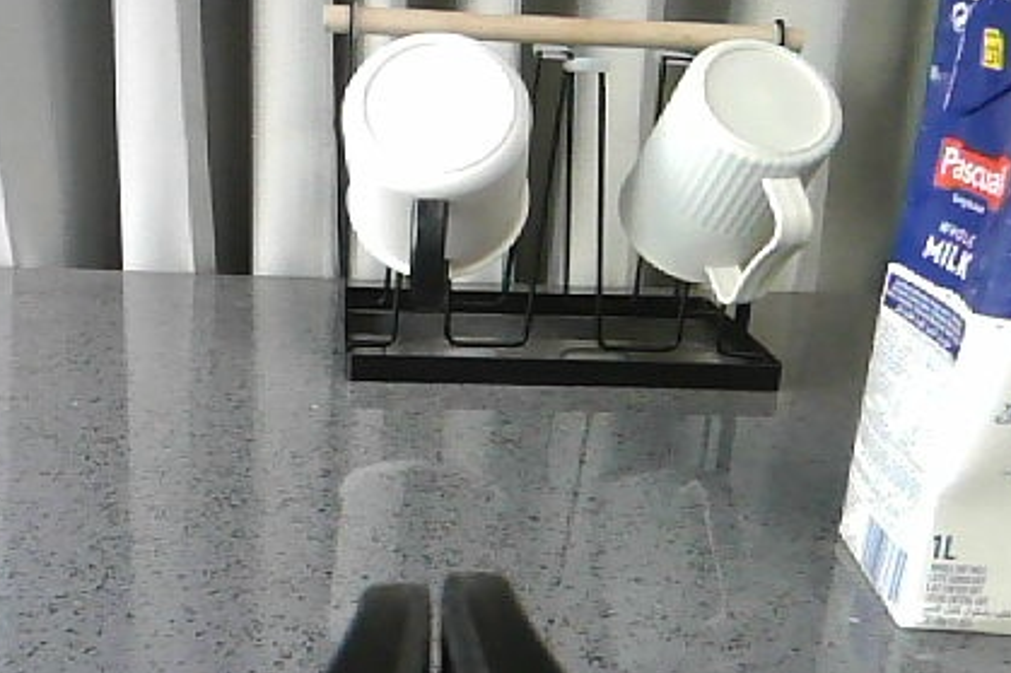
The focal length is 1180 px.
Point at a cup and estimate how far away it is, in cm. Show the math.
Location: (713, 203)
Edge pixels: (678, 277), (801, 58)
Size in the image = √((801 - 678)² + (277 - 58)²) = 251 px
Actual size ≈ 11.8 cm
Distance from the camera = focal length · actual size / size in the image = 1180 · 11.8 / 251 = 55.5 cm
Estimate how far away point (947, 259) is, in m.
0.385
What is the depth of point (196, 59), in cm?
73.1
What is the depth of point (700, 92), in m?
0.535
